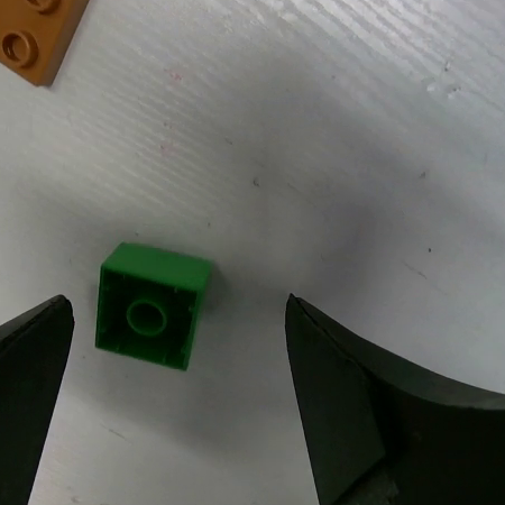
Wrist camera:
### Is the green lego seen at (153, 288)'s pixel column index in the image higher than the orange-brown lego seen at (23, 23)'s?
yes

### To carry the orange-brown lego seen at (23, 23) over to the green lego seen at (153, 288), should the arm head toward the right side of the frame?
yes

